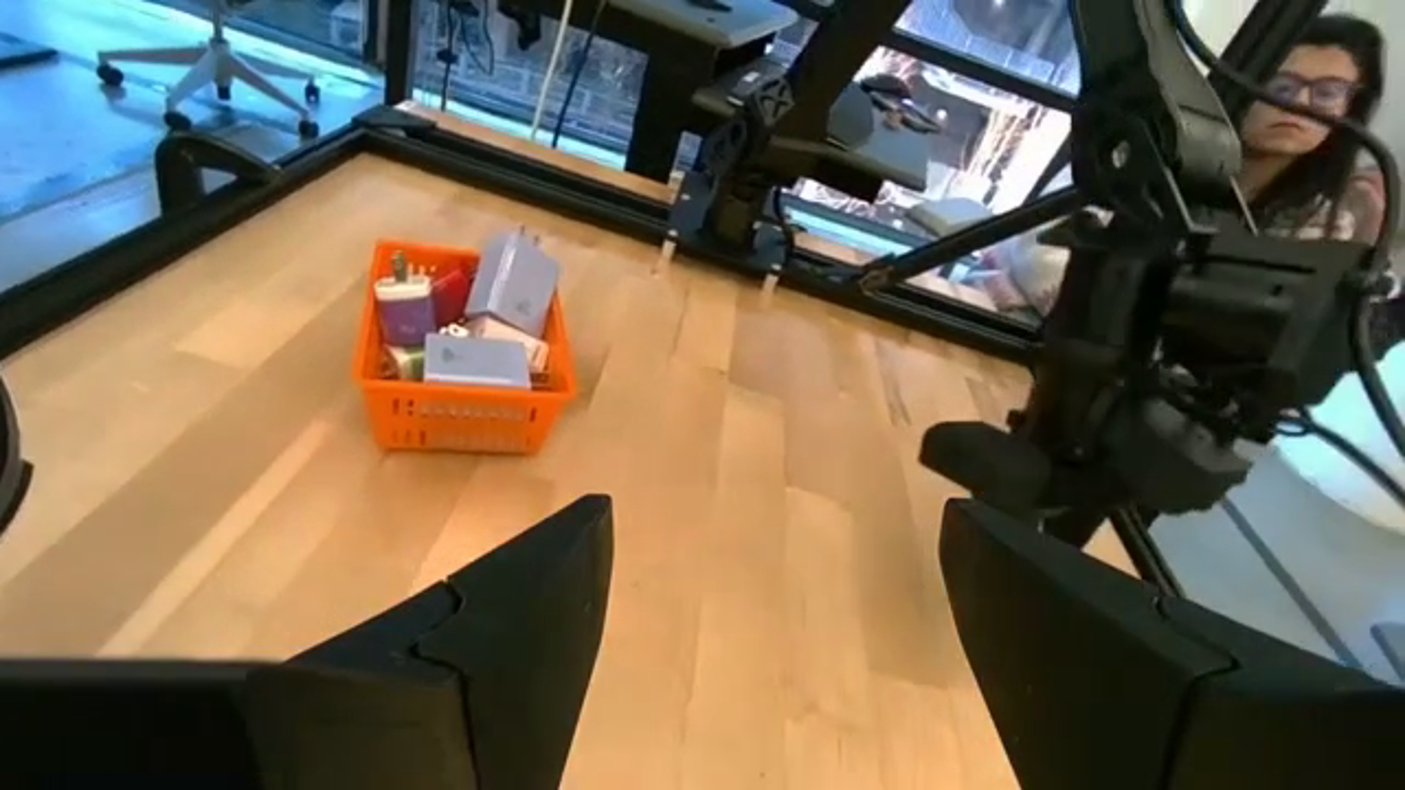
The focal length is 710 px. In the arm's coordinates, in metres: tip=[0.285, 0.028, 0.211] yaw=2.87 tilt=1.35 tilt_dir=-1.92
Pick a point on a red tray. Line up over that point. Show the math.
Red tray: pixel (462, 352)
Going straight down, the gripper lands: below the picture
Offset right in the picture: about -0.104 m
Offset up in the picture: about 0.262 m
Picture right, in the arm's axes = (cos(yaw), sin(yaw)) = (cos(2.87), sin(2.87)) = (-0.963, 0.268)
Picture up, in the arm's axes = (-sin(yaw), cos(yaw)) = (-0.268, -0.963)
Move = offset right * picture right + offset up * picture up = -0.104 * (-0.963, 0.268) + 0.262 * (-0.268, -0.963) = (0.030, -0.280) m
Goal = tip + move = (0.285, 0.028) + (0.030, -0.280) = (0.315, -0.252) m
Length of the move = sqrt(0.030^2 + (-0.280)^2) = 0.282 m
Lined up before moving (within 0.02 m)? 0.282 >= 0.02, so no
